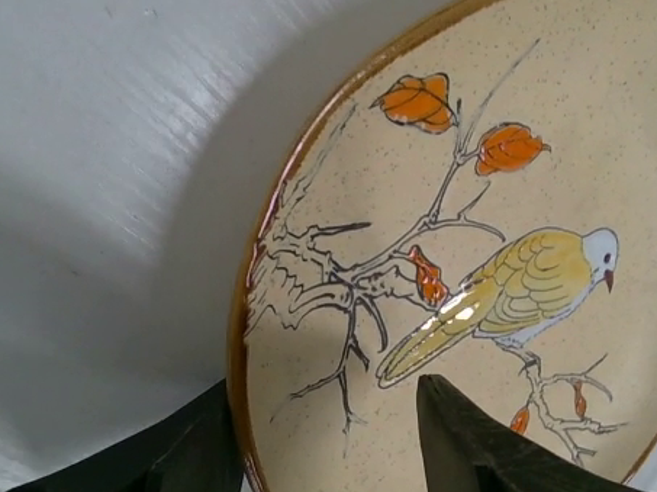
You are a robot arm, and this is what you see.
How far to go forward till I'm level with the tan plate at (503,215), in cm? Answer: 3.4 cm
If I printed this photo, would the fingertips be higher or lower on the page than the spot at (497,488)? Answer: higher
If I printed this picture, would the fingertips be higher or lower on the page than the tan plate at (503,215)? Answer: lower
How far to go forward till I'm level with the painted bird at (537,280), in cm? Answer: 3.2 cm
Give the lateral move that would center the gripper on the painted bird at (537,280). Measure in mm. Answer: right by 60 mm
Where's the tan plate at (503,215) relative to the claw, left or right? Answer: right
